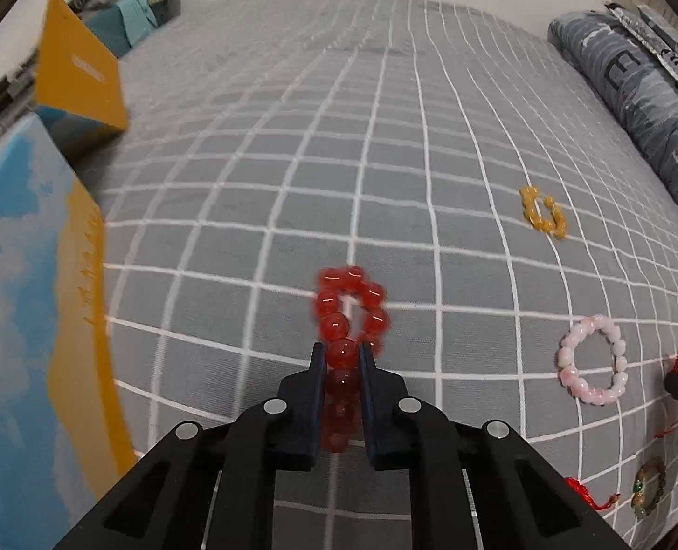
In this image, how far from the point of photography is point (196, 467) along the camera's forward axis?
5.1 centimetres

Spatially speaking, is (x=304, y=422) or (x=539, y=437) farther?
(x=539, y=437)

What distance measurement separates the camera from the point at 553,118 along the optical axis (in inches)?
12.34

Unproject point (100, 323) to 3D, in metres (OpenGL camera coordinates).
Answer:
(-0.152, -0.029, -0.133)

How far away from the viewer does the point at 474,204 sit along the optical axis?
0.611 feet

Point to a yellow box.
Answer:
(79, 77)

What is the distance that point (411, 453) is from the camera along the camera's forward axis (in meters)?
0.06

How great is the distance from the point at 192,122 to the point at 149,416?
0.906 feet

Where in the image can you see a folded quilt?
[646,110]

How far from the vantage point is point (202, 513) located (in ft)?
0.15

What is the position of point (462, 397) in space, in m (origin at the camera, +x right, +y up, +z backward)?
(0.062, -0.061, -0.124)

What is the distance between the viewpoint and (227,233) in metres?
0.17

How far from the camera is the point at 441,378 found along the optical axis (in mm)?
129

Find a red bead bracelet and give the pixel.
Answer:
(349, 305)

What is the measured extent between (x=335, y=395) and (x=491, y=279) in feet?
0.38

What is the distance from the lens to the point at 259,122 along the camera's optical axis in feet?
0.78

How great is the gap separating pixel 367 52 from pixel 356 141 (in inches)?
12.27

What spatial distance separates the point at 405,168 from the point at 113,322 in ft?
0.76

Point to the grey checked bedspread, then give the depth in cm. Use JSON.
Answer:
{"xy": [296, 188], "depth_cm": 18.8}

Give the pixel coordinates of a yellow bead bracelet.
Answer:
(543,211)

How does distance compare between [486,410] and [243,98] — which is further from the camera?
[243,98]

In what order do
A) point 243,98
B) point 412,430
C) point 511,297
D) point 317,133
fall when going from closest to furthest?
point 412,430, point 511,297, point 317,133, point 243,98

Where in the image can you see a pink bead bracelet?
(591, 359)
